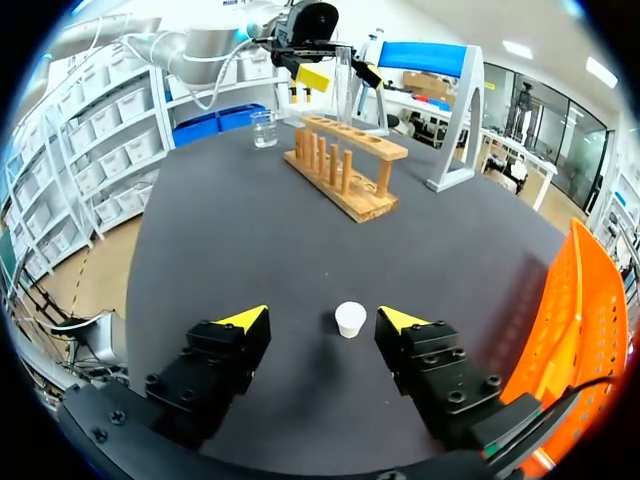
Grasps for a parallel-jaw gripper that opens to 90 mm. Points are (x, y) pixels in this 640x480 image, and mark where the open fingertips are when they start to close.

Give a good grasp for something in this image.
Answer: [[321, 320], [374, 330]]

